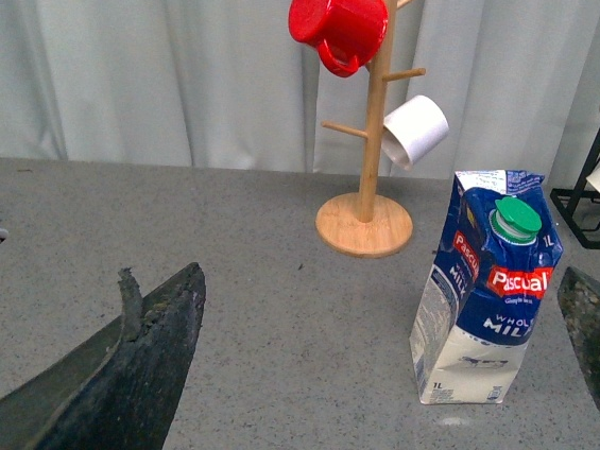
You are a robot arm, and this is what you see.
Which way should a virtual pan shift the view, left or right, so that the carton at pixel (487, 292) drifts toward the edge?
left
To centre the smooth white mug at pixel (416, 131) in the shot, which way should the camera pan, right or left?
right
